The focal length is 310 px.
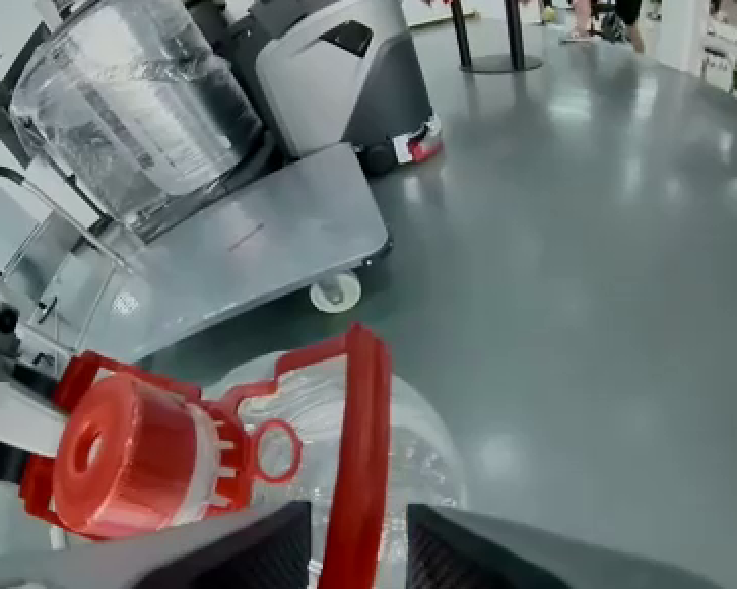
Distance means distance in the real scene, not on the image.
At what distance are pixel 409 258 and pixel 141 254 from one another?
1.074 metres

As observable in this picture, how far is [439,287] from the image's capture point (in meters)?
0.752

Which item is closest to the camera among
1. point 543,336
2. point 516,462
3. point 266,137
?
point 516,462

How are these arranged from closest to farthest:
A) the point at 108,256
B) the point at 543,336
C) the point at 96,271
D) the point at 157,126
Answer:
the point at 543,336 → the point at 157,126 → the point at 108,256 → the point at 96,271

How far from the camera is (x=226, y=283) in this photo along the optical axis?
2.358 feet

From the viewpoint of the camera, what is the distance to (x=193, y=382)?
2.594ft

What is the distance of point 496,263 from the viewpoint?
754mm

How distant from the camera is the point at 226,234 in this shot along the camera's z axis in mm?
892

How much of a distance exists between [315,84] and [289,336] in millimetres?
800

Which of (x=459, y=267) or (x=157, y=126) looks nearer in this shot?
(x=459, y=267)

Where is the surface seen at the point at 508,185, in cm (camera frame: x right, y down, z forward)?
(44.4, -35.8, 94.9)

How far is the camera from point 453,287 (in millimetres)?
741

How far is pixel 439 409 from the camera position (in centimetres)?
55.5

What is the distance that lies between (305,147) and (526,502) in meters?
1.204

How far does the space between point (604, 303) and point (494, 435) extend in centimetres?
39.5

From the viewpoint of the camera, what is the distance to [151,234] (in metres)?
1.179

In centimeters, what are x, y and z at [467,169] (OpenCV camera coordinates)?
(34.9, -45.0, 107.0)

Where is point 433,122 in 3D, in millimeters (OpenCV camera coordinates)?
(247, -666, 1145)

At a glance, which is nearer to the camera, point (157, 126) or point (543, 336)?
point (543, 336)

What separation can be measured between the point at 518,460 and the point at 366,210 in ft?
1.984

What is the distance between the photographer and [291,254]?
2.300ft

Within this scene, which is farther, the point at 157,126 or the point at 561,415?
the point at 157,126

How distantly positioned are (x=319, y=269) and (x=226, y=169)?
76.4 cm
